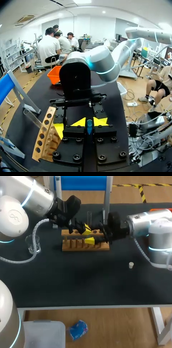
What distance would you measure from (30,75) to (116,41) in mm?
5068

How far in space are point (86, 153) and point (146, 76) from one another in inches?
121.41

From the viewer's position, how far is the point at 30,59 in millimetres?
3730

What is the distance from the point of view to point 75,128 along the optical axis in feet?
0.249

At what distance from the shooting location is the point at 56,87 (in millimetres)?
528

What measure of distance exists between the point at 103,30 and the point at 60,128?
210.28 inches

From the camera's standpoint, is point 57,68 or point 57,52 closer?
point 57,68

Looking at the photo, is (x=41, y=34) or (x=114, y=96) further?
(x=41, y=34)

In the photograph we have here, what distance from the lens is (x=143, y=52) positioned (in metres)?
1.696

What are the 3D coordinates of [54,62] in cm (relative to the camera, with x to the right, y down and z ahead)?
(-65.9, -48.6, 141.7)

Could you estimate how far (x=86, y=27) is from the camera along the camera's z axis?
381.9 cm

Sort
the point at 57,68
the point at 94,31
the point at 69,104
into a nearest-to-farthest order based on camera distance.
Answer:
1. the point at 69,104
2. the point at 57,68
3. the point at 94,31

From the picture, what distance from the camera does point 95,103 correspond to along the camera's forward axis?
0.167 metres

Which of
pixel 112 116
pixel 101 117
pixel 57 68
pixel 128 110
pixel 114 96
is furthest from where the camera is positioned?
pixel 128 110

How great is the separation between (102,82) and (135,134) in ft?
3.009

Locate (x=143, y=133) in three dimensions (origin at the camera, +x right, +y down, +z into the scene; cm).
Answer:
(82.3, 67.4, 69.5)

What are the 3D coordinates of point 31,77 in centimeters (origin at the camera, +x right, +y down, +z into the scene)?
(-184.4, -30.7, 207.8)

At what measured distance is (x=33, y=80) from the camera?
6.312 feet

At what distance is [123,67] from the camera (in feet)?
7.782

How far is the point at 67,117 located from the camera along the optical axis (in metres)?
0.348

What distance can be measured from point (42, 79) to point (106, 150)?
70.3cm

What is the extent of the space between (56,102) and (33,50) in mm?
3400

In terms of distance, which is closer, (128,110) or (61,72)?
(61,72)
